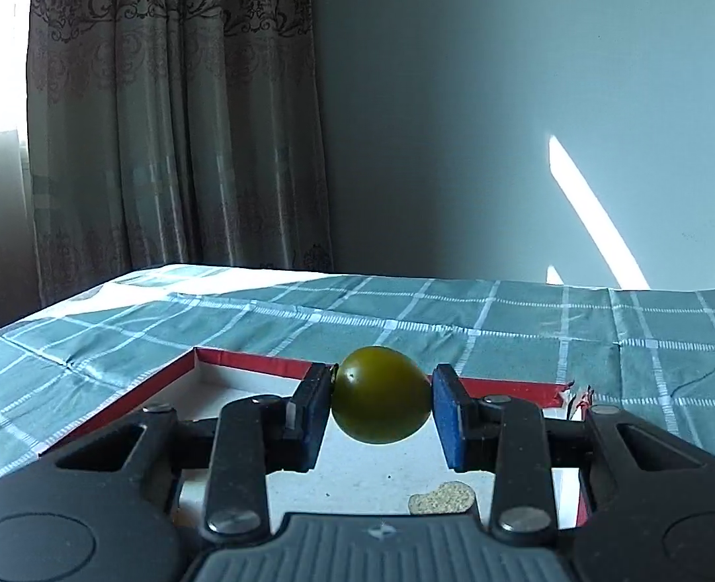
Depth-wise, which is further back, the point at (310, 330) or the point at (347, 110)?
the point at (347, 110)

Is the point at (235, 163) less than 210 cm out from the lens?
yes

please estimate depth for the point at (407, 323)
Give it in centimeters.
52 cm

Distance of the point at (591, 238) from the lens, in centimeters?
101 cm

